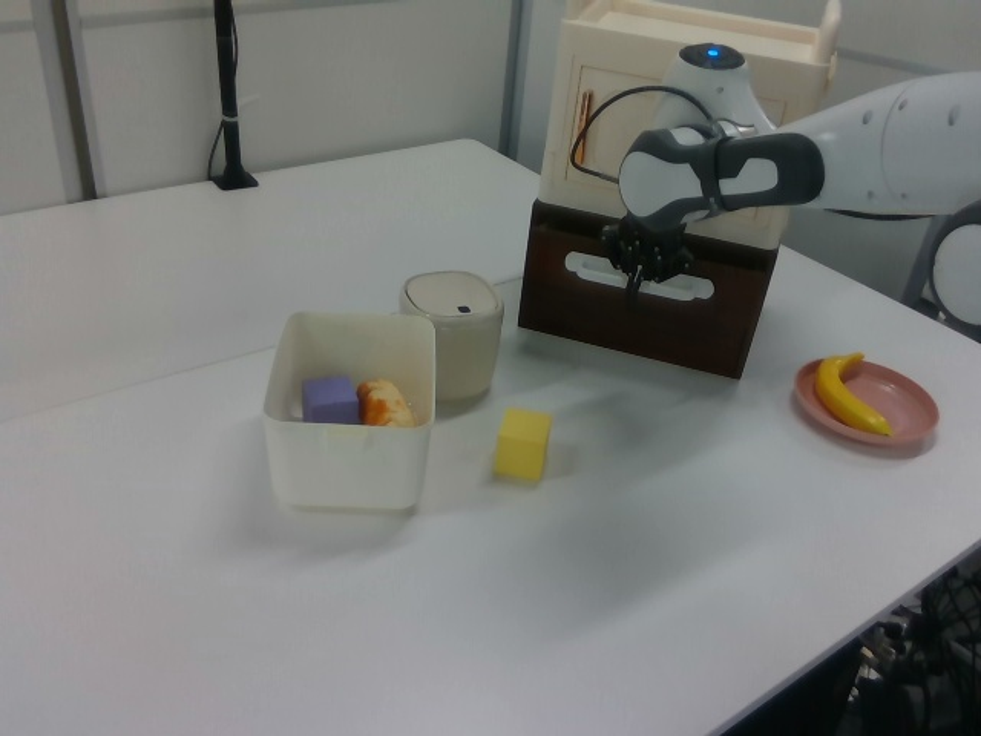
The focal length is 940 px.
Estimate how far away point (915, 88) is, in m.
0.72
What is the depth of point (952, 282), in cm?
62.8
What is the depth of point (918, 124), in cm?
70.0
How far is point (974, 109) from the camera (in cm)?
66.5
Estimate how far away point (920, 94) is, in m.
0.71
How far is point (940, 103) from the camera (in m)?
0.69
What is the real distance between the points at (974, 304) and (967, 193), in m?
0.12
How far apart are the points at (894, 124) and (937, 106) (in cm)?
3.6
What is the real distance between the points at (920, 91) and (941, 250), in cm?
15.0
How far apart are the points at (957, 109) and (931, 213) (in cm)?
9.2
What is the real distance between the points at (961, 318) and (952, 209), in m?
0.12
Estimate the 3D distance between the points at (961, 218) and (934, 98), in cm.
11.8
